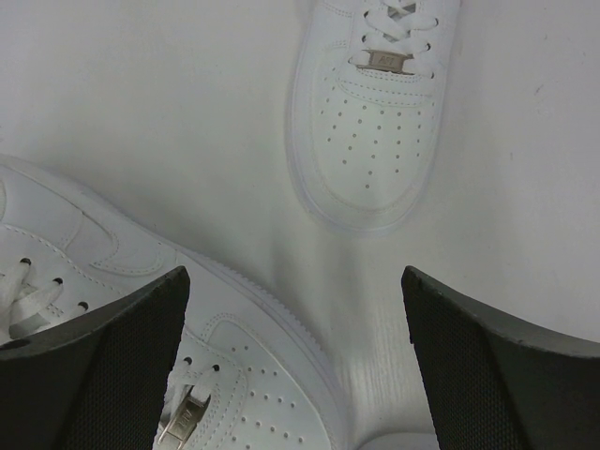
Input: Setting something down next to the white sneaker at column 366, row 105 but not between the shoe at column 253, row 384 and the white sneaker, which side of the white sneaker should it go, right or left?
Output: right
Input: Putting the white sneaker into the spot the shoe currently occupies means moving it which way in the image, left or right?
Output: left
